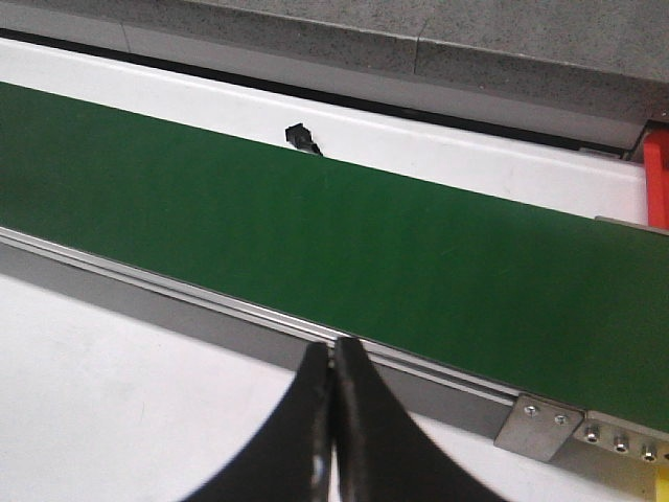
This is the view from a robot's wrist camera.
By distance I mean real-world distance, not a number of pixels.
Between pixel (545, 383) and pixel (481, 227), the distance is 12 centimeters.
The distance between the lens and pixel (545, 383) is 28 centimeters.
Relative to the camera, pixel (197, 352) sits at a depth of 38 centimeters.
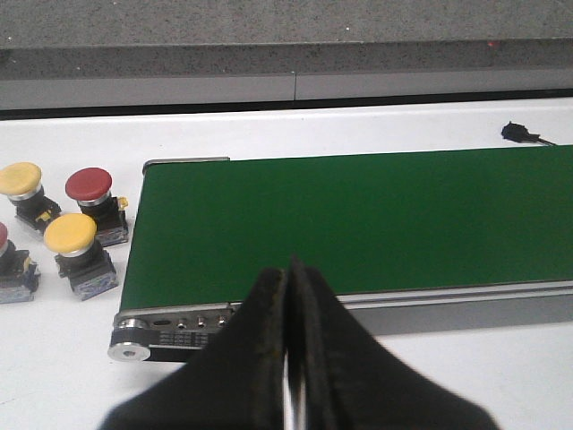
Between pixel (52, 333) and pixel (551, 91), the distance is 66 centimeters.
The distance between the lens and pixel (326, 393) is 7 centimeters.
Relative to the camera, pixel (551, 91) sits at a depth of 61 centimeters.
